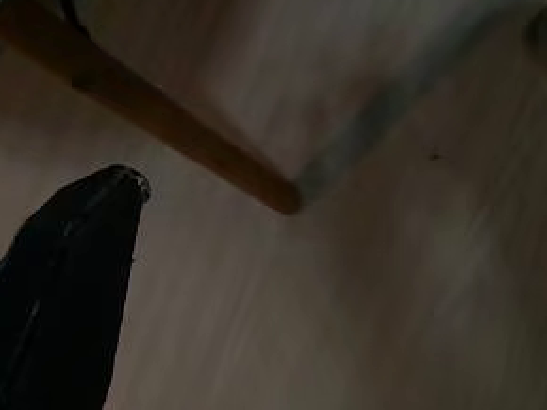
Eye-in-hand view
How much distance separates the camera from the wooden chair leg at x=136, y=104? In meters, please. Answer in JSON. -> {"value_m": 0.429}
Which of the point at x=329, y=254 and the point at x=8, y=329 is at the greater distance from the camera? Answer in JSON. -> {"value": "point at x=329, y=254"}
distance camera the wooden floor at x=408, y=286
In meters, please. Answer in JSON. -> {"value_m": 0.525}
